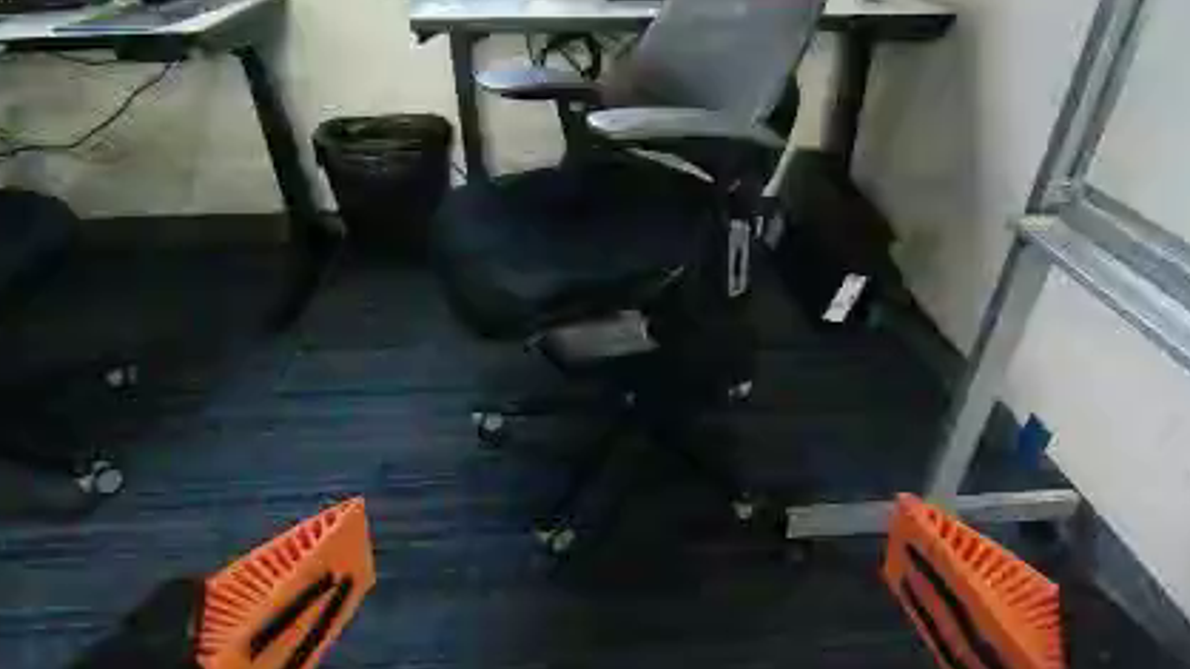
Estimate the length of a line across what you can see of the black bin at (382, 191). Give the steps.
True span ~ 39.4 cm
Endpoints: (382, 118), (382, 251)
Span in the image = 251 - 118 = 133 px
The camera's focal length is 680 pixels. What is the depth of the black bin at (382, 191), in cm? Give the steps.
Distance = focal length * true span / span in the image = 680 * 39.4 / 133 = 201.4 cm
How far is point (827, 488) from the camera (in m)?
1.385
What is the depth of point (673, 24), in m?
1.089
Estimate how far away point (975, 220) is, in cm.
153.9
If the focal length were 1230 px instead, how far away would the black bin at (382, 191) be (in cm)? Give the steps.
Distance = focal length * true span / span in the image = 1230 * 39.4 / 133 = 364.4 cm
